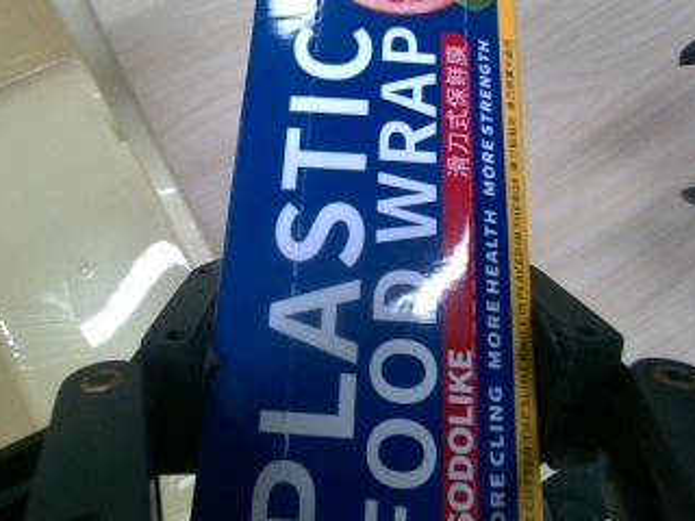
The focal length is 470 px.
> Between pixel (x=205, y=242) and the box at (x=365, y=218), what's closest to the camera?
the box at (x=365, y=218)
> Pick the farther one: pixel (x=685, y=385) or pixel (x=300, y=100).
pixel (x=300, y=100)
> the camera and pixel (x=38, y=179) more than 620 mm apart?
no
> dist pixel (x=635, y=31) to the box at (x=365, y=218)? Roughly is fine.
452 mm
